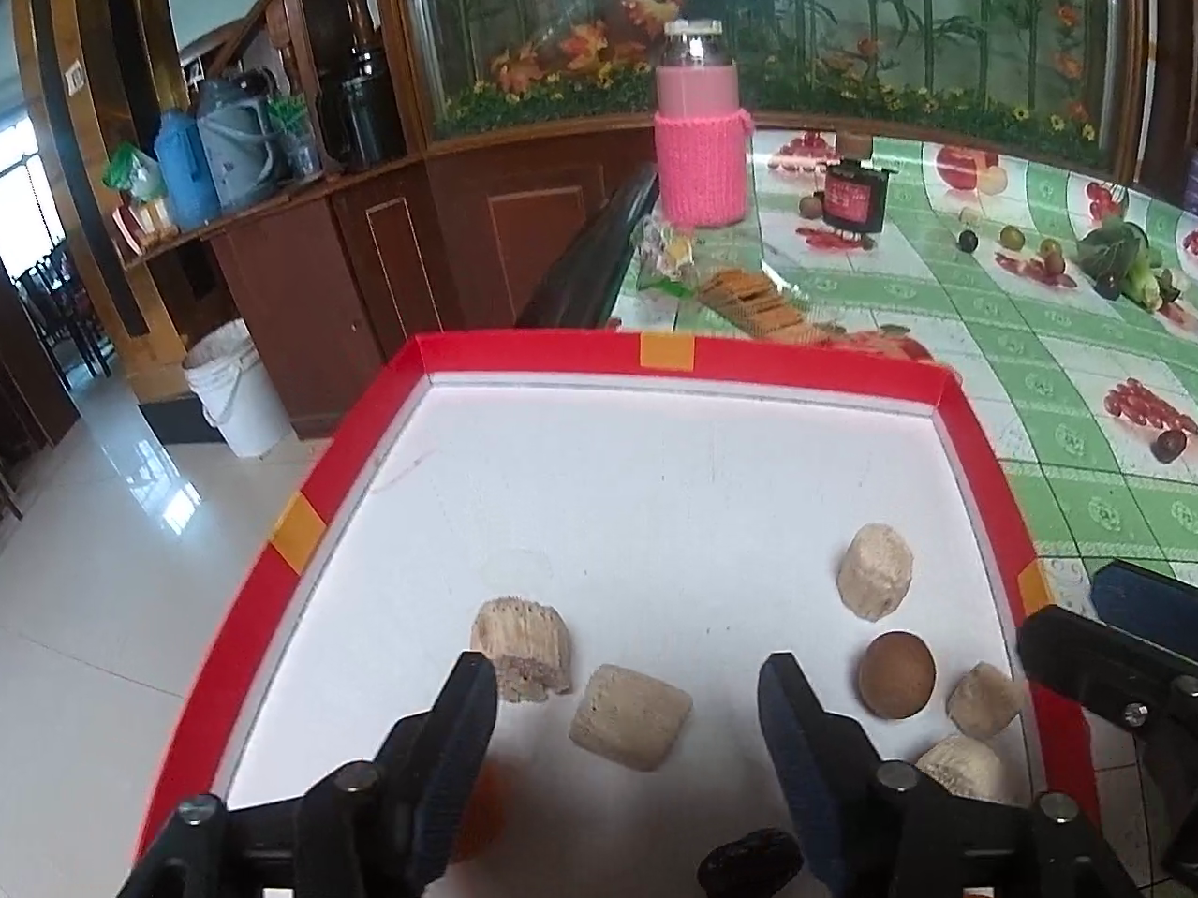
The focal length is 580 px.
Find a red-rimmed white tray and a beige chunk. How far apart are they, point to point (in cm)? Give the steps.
Red-rimmed white tray: at (681, 354), depth ≈ 25.3 cm
Beige chunk: at (629, 716), depth ≈ 13.6 cm
Difference across the image ≈ 12.4 cm
Depth difference = 25.3 − 13.6 = 11.7 cm
Straight-line distance = √(difference across the image² + depth difference²) = √(12.4² + 11.7²) = 17.0 cm
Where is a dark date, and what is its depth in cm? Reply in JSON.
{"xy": [748, 869], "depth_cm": 11.6}
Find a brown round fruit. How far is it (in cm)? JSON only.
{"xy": [894, 674], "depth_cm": 14.3}
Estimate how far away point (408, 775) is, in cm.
7.7
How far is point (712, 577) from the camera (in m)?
0.192
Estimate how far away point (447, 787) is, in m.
0.083
